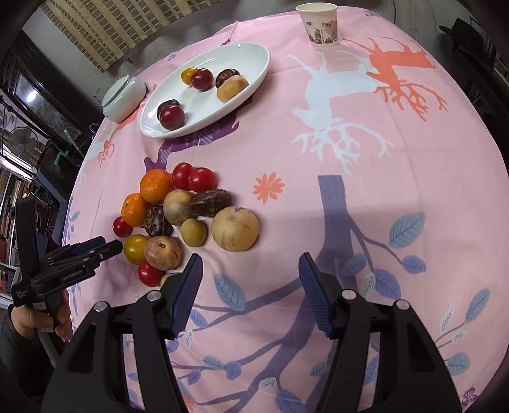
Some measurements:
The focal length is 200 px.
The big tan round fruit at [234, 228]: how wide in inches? 1.6 inches
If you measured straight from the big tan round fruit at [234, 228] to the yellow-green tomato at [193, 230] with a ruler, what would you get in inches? 2.0 inches
